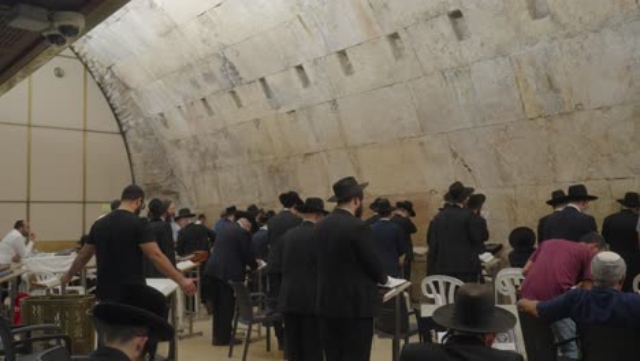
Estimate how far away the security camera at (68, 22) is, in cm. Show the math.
Opposite edges: (52, 23), (85, 23)
Real size ≈ 20.8 cm
Size in the image = 85 - 52 = 33 px
Focal length ≈ 640 px
Distance = focal length * real size / size in the image = 640 * 20.8 / 33 = 403.4 cm
